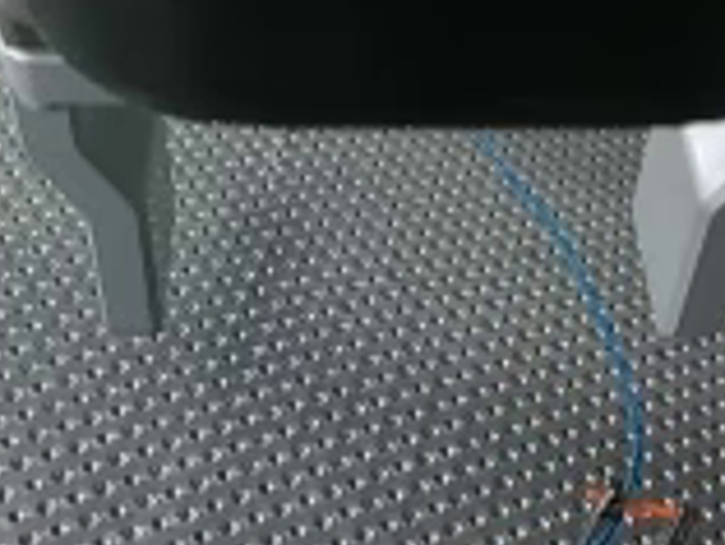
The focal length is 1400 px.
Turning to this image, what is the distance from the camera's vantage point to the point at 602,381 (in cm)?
77.6

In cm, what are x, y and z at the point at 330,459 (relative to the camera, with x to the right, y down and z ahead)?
(-1.6, 9.1, 68.4)

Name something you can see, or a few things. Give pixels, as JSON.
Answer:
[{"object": "clip", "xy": [634, 528]}]

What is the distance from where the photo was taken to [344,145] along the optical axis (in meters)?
0.909

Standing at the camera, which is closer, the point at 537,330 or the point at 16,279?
the point at 16,279

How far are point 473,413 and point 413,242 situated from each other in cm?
14.3

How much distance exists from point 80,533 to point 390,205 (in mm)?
327

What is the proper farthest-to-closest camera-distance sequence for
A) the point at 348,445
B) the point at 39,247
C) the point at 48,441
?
the point at 39,247
the point at 348,445
the point at 48,441

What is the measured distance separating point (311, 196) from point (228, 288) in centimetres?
11.1

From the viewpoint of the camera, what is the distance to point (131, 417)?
2.221ft

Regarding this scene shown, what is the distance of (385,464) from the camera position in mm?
691

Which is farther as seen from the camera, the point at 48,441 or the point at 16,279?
the point at 16,279

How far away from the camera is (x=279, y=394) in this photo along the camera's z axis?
712 mm

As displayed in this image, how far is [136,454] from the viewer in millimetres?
658

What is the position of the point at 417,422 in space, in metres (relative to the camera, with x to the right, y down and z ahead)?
(0.028, 0.076, 0.718)

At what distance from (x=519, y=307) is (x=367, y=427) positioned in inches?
5.87

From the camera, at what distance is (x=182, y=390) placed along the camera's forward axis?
69.8 centimetres

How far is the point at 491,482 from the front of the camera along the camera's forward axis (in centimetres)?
69.6
